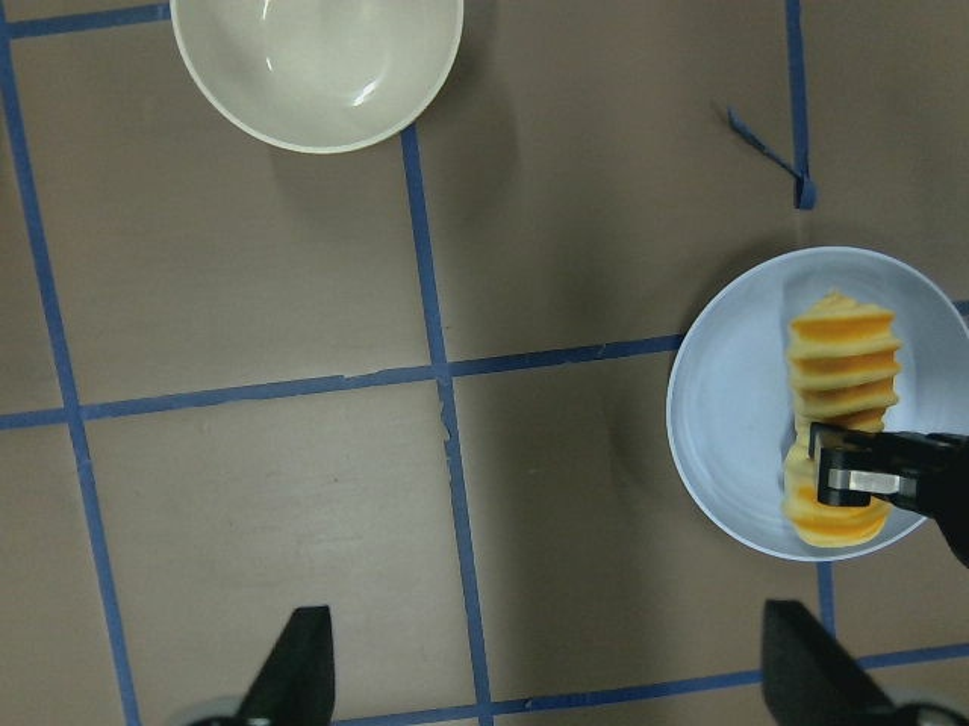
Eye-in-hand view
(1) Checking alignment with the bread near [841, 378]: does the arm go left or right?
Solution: I'd say right.
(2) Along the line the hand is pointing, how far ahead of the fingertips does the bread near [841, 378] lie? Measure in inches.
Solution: Estimated 10.1 inches.
